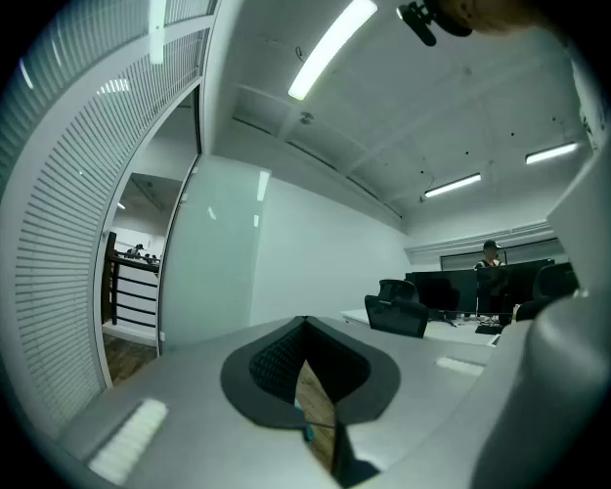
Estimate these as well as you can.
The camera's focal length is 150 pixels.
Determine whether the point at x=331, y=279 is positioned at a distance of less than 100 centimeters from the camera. No
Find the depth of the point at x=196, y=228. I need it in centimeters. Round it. Looks like 123 centimeters.
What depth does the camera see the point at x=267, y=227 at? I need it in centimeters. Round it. The point at x=267, y=227 sits about 194 centimeters away.
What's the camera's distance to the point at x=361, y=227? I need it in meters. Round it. The camera is 2.91 meters from the point at x=361, y=227.
